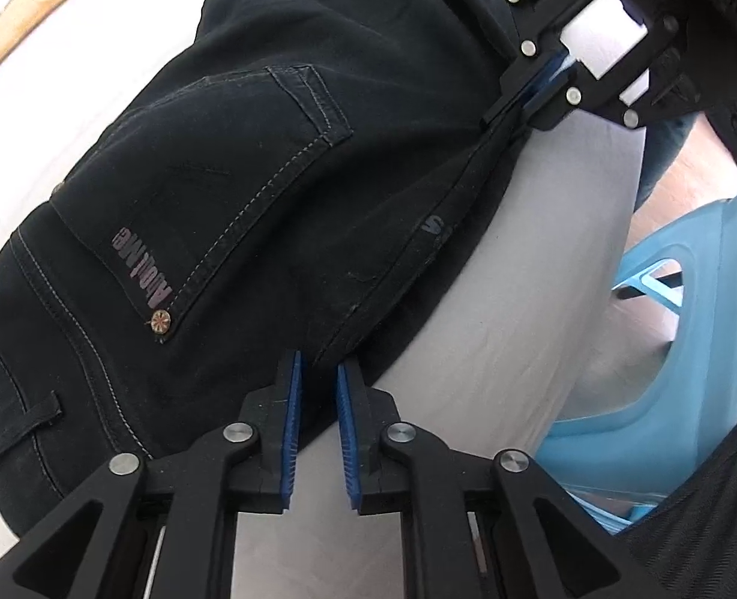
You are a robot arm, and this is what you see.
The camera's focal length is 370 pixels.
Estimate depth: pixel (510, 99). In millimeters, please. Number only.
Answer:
132
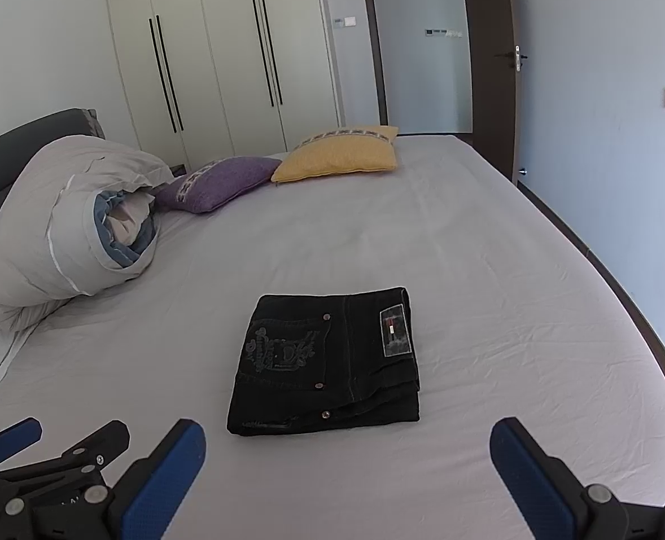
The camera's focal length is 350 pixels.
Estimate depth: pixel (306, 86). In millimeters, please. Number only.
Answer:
2314
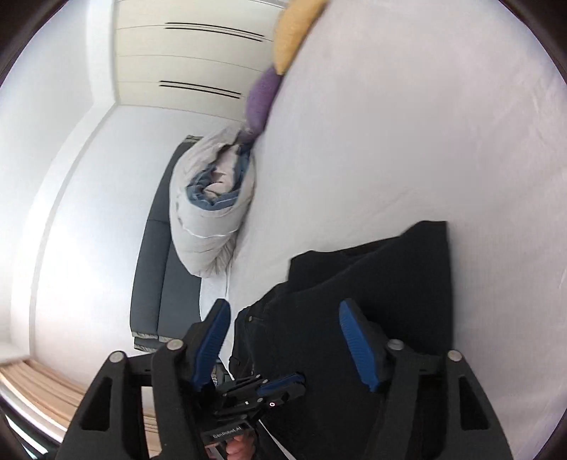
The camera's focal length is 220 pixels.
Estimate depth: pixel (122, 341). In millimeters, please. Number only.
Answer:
1250
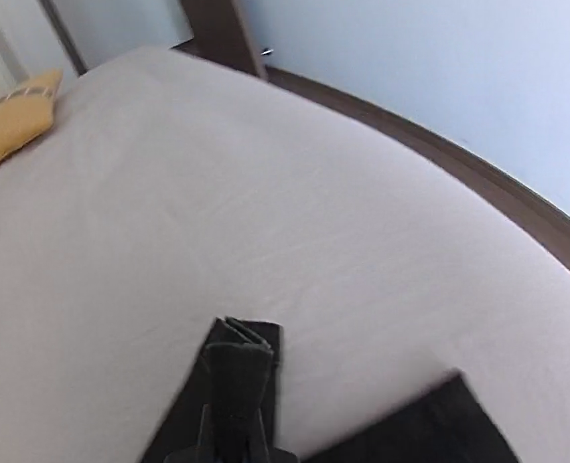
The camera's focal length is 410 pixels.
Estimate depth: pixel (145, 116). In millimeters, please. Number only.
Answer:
617
